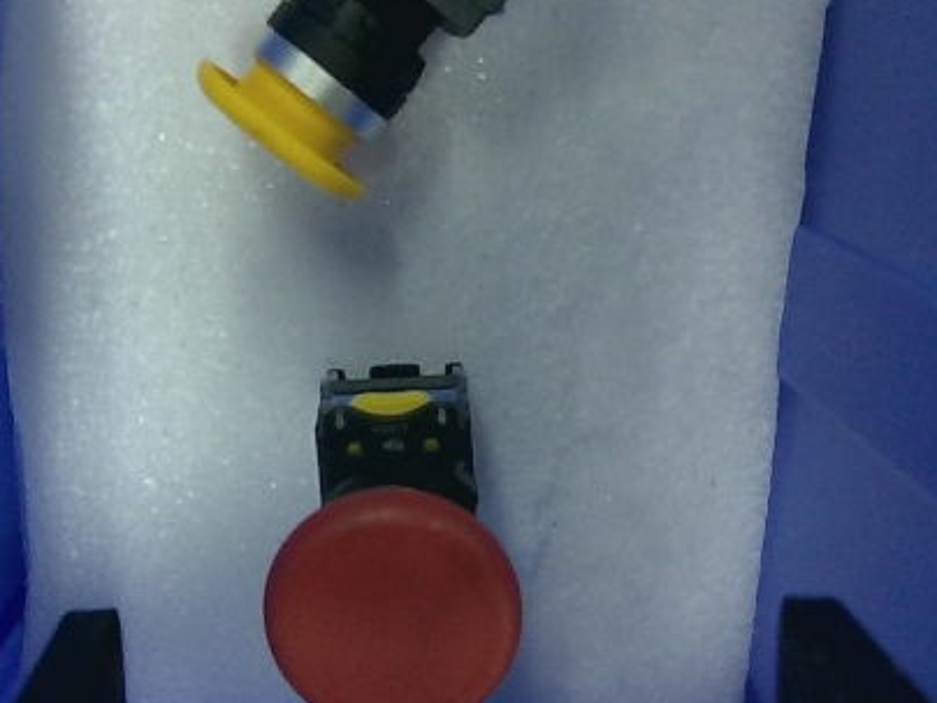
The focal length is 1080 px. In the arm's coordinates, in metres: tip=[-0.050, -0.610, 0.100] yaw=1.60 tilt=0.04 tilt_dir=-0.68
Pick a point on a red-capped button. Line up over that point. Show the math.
Red-capped button: at (393, 622)
Where the gripper would land: (442, 633)
Gap right in the picture ~ -0.007 m
Gap up in the picture ~ 0.003 m
Picture right, in the arm's axes = (cos(yaw), sin(yaw)) = (cos(1.60), sin(1.60)) = (-0.029, 1.000)
Picture up, in the arm's axes = (-sin(yaw), cos(yaw)) = (-1.000, -0.029)
Move = gap right * picture right + gap up * picture up = -0.007 * (-0.029, 1.000) + 0.003 * (-1.000, -0.029) = (-0.003, -0.007) m
New position = tip + move = (-0.050, -0.610) + (-0.003, -0.007) = (-0.053, -0.617) m
Length of the move = sqrt((-0.003)**2 + (-0.007)**2) = 0.008 m
Already lined up (within 0.02 m)? 0.008 < 0.02, so yes
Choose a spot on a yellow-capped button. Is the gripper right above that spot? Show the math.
Yellow-capped button: at (397, 35)
Where the gripper would land: (442, 633)
Gap right in the picture ~ -0.005 m
Gap up in the picture ~ 0.089 m
Picture right, in the arm's axes = (cos(yaw), sin(yaw)) = (cos(1.60), sin(1.60)) = (-0.029, 1.000)
Picture up, in the arm's axes = (-sin(yaw), cos(yaw)) = (-1.000, -0.029)
Move = gap right * picture right + gap up * picture up = -0.005 * (-0.029, 1.000) + 0.089 * (-1.000, -0.029) = (-0.089, -0.008) m
New position = tip + move = (-0.050, -0.610) + (-0.089, -0.008) = (-0.139, -0.618) m
Length of the move = sqrt((-0.089)**2 + (-0.008)**2) = 0.089 m
Lined up (within 0.02 m)? 0.089 >= 0.02, so no
